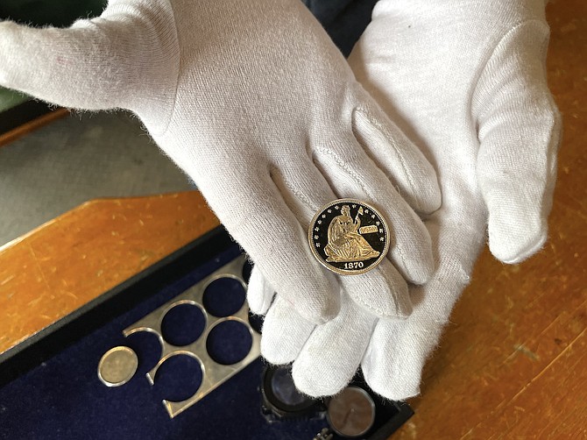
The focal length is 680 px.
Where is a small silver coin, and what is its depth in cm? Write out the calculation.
Pixel: (349, 237)
Edges: (309, 227), (388, 246)
Span in the image = √((388 − 309)² + (246 − 227)²) = 81 px
True span ≈ 3.1 cm
Depth = focal length × true span / span in the image = 680 × 3.1 / 81 = 26.0 cm
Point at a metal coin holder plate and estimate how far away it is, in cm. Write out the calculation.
Pixel: (198, 346)
Edges: (170, 416), (242, 255)
Span in the image = √((242 − 170)² + (416 − 255)²) = 176 px
True span ≈ 8.9 cm
Depth = focal length × true span / span in the image = 680 × 8.9 / 176 = 34.4 cm
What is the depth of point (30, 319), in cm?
32.9
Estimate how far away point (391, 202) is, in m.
0.263
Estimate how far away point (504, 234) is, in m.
0.242
